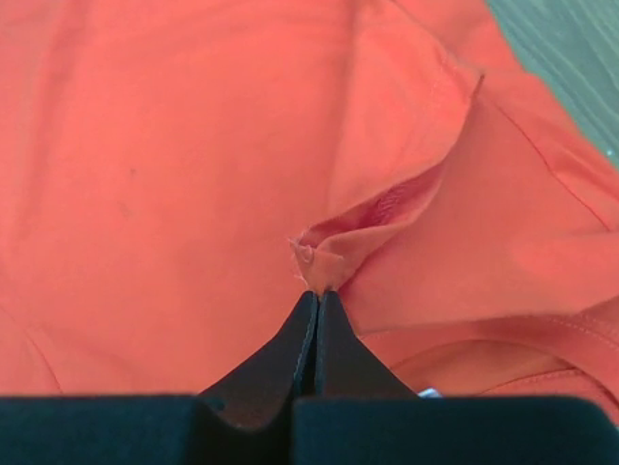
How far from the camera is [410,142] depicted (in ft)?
0.829

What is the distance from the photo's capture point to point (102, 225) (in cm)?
31.3

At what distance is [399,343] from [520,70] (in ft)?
0.507

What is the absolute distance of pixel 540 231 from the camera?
252 millimetres

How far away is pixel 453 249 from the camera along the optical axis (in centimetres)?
25.9

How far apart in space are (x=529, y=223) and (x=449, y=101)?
2.79 inches

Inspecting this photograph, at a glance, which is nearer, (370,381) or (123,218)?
(370,381)

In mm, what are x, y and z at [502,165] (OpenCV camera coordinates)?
(97, -34, 264)

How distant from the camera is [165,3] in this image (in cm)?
32.0

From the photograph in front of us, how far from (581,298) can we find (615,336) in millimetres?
33

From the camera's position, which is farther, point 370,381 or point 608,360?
point 608,360

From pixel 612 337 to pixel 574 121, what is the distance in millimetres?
110

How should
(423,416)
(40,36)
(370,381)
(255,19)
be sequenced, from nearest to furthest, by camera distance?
(423,416)
(370,381)
(255,19)
(40,36)

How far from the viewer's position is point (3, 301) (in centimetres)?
32.0

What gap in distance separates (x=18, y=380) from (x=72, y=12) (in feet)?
0.716

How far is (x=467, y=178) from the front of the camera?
0.867ft

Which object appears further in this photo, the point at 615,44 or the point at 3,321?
the point at 3,321

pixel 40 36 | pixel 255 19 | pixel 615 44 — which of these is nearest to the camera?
pixel 615 44

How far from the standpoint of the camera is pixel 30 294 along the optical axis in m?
0.317

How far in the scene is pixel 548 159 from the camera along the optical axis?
261 millimetres

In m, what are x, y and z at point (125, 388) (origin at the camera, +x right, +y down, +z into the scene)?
(-0.100, 0.085, 0.299)

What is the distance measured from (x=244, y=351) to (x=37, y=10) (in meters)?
0.243

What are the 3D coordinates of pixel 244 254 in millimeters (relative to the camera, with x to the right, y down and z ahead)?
(-35, 12, 294)
